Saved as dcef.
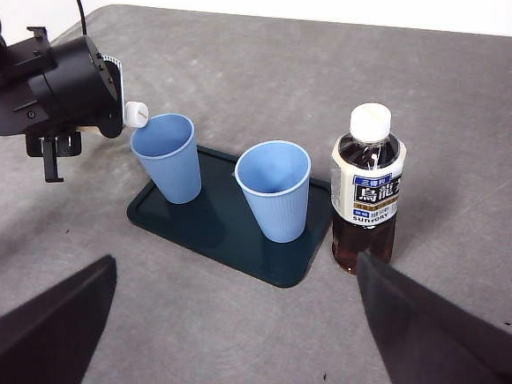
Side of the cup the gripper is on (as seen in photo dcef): right
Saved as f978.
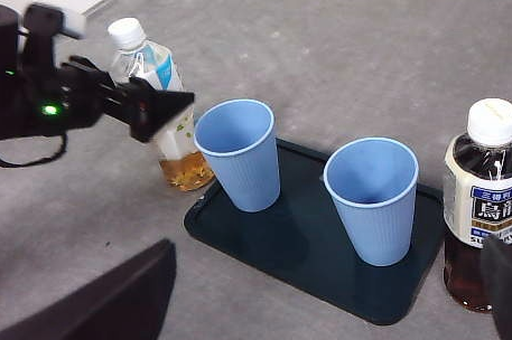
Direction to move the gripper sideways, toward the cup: right.
